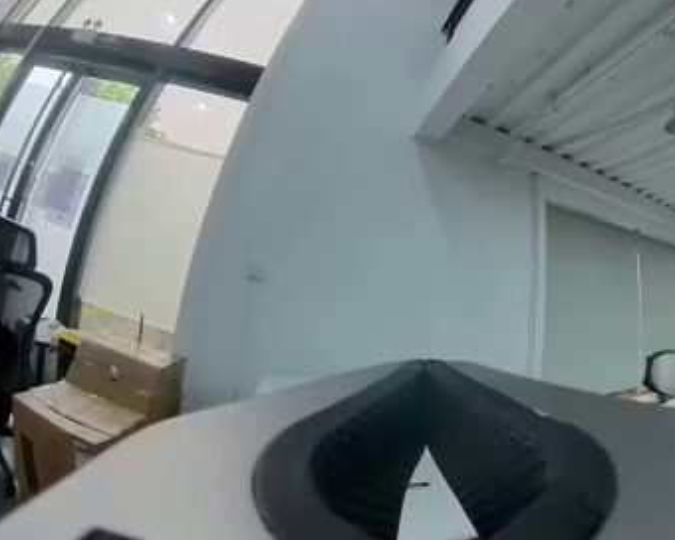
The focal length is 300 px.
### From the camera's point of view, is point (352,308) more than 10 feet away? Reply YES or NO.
NO

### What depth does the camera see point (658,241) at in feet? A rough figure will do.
8 feet

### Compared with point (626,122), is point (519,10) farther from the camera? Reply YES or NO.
NO

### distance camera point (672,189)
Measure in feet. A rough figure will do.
6 feet

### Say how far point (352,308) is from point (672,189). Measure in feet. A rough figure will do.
11 feet

